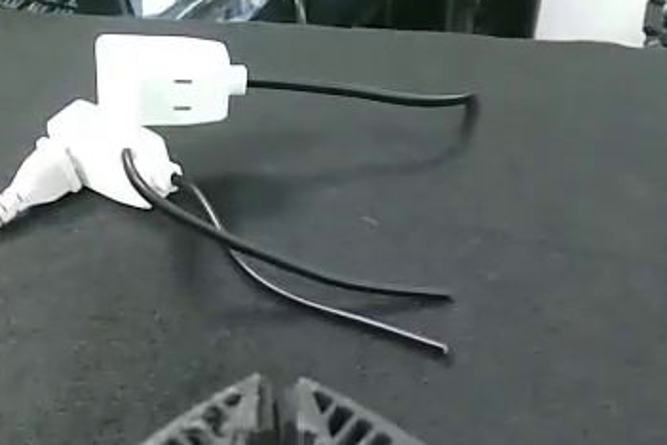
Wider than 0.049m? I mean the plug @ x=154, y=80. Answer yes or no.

No.

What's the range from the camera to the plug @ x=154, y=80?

0.305m.

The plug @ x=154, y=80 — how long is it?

0.054m.

